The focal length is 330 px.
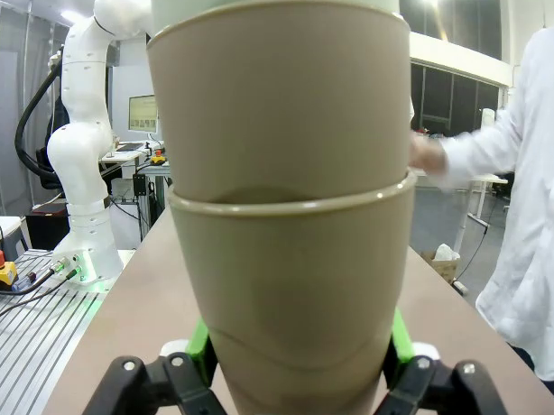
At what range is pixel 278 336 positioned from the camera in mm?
76

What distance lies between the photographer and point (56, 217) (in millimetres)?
1956

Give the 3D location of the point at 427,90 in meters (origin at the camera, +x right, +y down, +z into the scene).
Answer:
(3.348, -2.627, 6.358)

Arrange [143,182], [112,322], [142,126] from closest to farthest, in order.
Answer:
[112,322] → [143,182] → [142,126]

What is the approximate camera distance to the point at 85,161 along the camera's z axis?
0.65m

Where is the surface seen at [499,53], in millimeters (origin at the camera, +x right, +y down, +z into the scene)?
(4636, -3251, 5071)

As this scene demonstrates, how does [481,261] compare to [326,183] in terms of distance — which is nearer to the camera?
[326,183]

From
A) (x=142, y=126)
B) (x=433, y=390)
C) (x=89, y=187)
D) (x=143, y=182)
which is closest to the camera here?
(x=433, y=390)

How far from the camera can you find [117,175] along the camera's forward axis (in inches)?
101.85

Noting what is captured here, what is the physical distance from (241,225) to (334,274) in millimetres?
23

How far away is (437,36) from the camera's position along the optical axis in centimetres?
530.2

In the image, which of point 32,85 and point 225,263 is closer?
point 225,263

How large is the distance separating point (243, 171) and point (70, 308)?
2.527 ft

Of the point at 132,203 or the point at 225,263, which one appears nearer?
the point at 225,263

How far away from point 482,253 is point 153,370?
3.40 meters

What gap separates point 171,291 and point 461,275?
2540mm

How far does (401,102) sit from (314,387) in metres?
0.08

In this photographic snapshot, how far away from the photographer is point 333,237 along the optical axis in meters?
0.07

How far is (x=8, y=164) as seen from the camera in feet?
9.81

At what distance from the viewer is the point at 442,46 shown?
216.34 inches

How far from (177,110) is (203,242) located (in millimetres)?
30

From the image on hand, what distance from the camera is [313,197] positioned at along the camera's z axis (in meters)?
0.06

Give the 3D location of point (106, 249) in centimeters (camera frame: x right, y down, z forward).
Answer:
(-43.9, 10.6, 74.9)
